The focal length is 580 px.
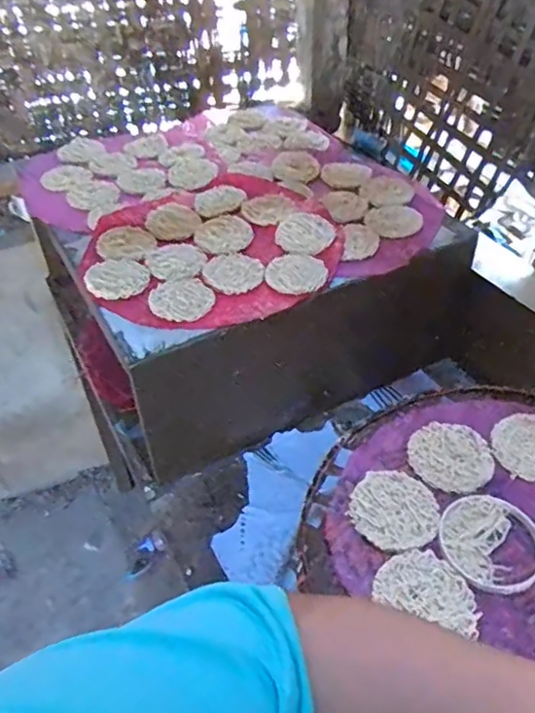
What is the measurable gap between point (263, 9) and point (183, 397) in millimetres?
963

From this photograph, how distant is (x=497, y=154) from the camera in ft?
3.084

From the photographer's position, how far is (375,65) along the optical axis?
1300 mm

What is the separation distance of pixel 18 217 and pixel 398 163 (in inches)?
31.63

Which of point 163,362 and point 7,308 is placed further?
point 7,308

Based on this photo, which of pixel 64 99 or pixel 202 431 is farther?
pixel 64 99

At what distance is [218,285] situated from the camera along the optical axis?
0.748 meters

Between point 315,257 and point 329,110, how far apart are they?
2.618 ft

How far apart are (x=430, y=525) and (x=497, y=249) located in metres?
0.692

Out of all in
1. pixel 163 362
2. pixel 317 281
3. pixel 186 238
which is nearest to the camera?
pixel 163 362

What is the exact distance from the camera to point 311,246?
796 mm

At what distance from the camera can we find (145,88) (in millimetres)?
1274

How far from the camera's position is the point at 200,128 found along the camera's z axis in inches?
45.14

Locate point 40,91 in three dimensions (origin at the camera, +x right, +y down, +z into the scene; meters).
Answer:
(-0.455, -0.530, 1.171)

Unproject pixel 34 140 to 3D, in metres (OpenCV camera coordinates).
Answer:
(-0.494, -0.458, 1.241)

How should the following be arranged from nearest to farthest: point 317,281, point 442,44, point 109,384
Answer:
point 317,281, point 109,384, point 442,44

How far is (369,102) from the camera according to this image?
135.1 centimetres

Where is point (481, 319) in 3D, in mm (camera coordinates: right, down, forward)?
(322, -56, 881)

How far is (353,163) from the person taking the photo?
0.975 m

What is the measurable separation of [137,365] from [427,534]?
13.88 inches

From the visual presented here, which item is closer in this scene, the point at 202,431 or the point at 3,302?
the point at 202,431

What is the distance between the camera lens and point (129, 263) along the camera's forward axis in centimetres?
76.7

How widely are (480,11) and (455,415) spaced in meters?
0.733
